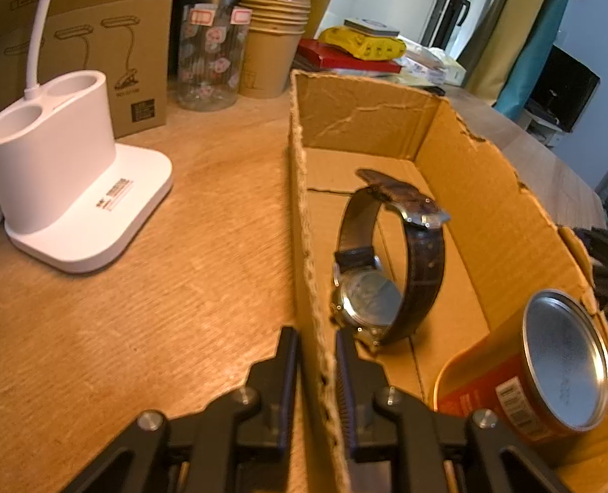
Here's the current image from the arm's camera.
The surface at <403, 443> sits 59 millimeters from the camera.
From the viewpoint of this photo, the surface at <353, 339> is 108 millimeters away.
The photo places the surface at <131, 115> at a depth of 211 millimeters.
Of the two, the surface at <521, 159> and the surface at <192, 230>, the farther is the surface at <521, 159>.
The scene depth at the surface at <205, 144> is 228 millimeters.
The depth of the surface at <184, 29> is 206 millimeters.
